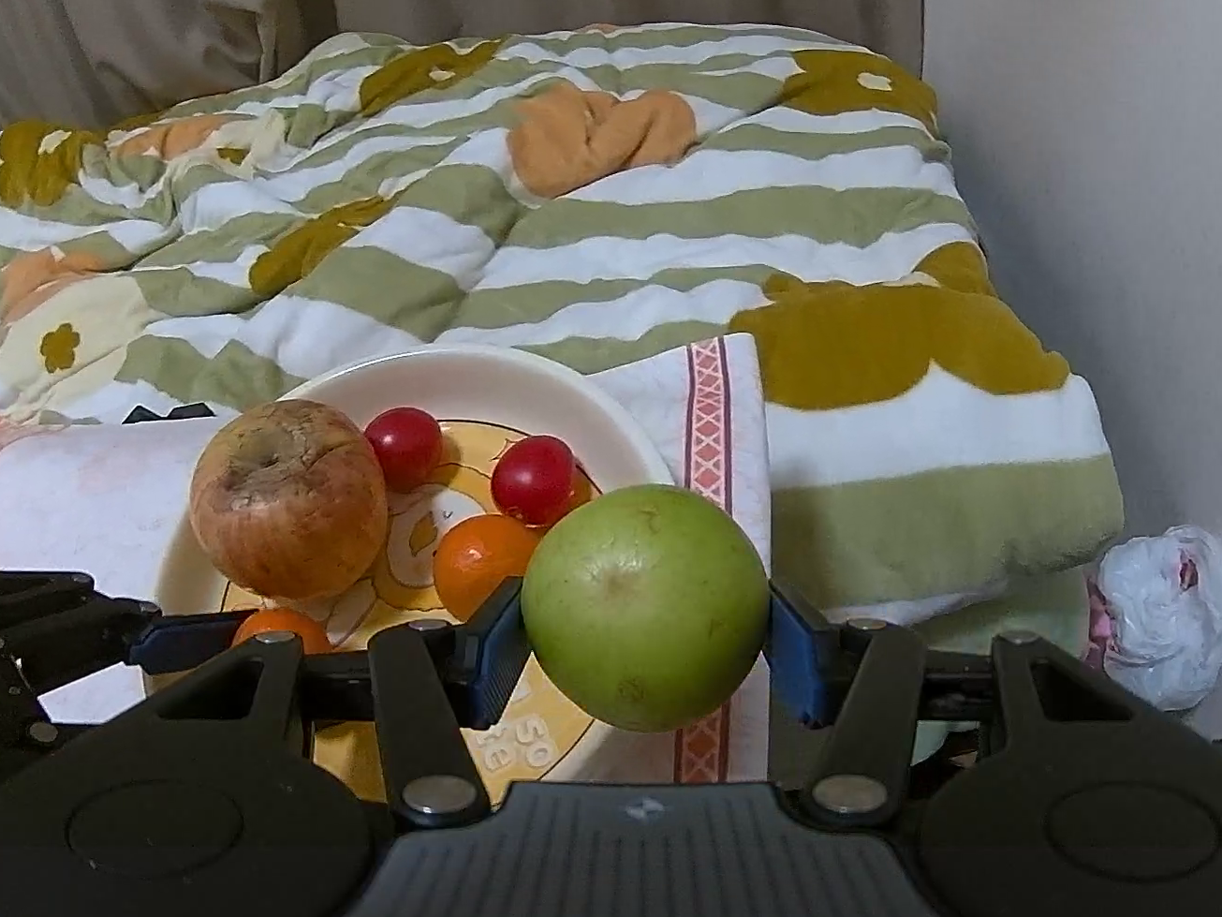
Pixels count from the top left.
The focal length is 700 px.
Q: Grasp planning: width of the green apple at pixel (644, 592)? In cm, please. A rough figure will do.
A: ~4 centimetres
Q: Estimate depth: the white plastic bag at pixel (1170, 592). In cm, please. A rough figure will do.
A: ~45 centimetres
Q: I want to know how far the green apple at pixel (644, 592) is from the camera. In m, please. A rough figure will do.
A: ~0.12 metres
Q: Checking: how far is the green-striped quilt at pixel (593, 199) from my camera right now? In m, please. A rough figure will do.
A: ~0.72 metres
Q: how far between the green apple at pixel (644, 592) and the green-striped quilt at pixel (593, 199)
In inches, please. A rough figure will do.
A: ~26 inches
